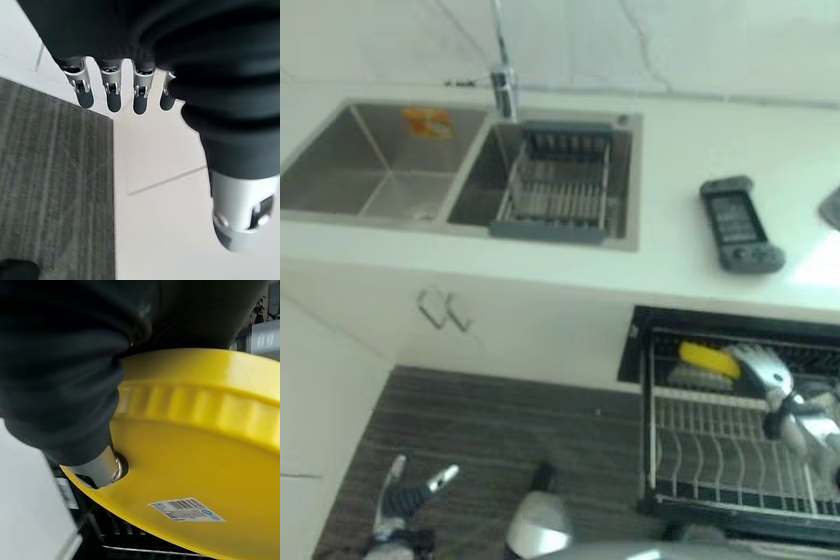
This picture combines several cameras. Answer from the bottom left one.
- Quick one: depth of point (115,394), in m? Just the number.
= 0.074
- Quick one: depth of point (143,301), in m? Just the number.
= 0.054
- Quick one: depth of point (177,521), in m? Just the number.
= 0.179
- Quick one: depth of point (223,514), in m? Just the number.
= 0.139
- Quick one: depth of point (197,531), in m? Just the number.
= 0.179
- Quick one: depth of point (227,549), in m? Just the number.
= 0.182
